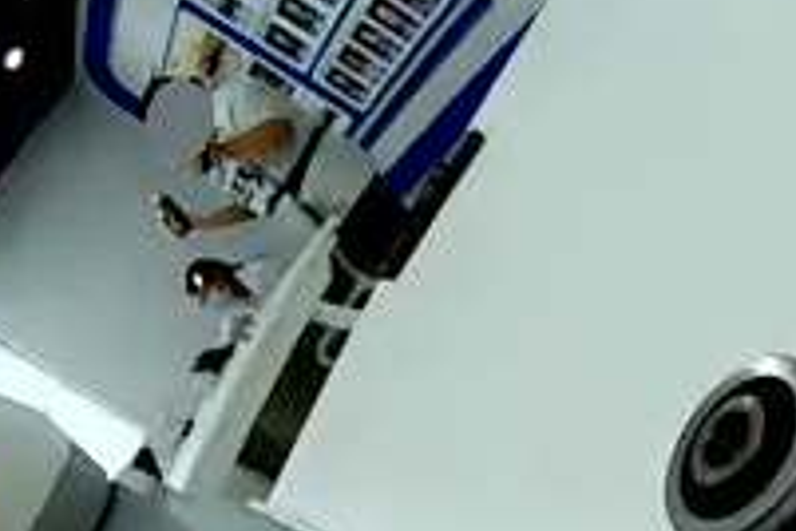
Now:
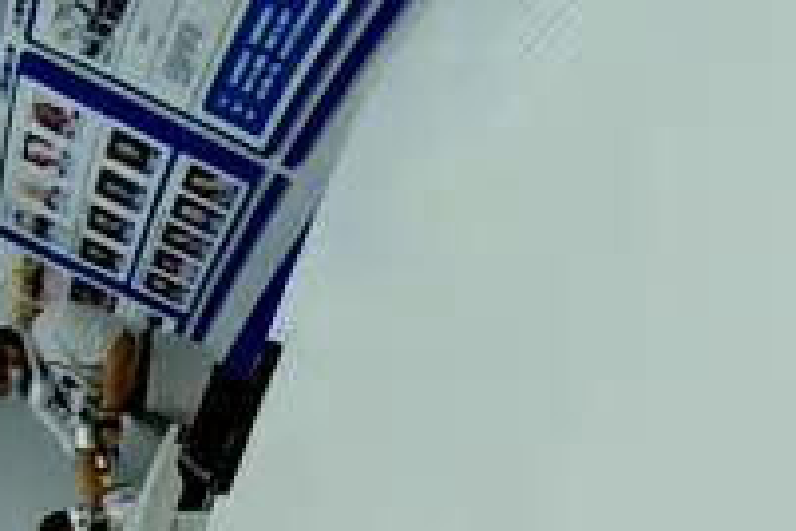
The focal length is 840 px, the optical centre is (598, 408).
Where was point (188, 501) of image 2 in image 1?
[333, 294]
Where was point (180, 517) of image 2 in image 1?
[322, 308]
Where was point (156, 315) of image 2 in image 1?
[332, 110]
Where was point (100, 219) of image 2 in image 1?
[292, 8]
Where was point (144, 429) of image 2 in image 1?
[300, 216]
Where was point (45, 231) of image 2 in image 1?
[232, 11]
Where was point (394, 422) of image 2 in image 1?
[645, 213]
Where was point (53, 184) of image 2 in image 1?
out of view
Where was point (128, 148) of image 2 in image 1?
out of view
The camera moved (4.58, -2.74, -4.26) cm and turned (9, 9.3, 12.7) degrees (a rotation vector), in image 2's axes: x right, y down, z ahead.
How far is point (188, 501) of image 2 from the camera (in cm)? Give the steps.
Match in image 1: (333, 294)
Lens distortion: too large to triangulate
Depth by eye: about 207.7 cm
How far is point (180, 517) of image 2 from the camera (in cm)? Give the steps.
Match in image 1: (322, 308)
Lens distortion: too large to triangulate
Depth by eye: about 197.9 cm
